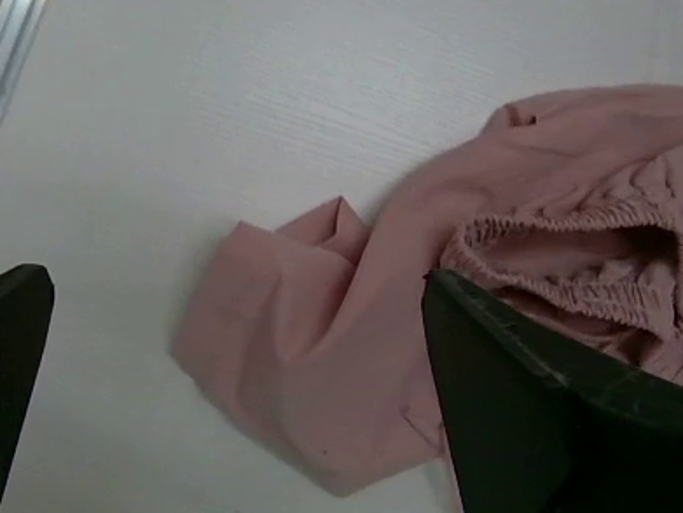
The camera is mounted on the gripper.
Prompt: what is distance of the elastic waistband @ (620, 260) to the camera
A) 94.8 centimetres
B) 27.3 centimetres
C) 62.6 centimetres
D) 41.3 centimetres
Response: D

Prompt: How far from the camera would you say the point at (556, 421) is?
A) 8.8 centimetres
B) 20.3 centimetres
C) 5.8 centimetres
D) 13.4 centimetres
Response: A

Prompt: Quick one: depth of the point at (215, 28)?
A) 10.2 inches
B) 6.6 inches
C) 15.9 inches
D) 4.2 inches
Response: C

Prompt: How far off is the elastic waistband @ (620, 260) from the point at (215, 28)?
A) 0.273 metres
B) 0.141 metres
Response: A

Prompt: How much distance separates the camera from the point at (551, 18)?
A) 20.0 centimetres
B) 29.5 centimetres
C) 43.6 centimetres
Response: C

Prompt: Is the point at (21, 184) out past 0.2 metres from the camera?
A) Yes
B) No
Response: A

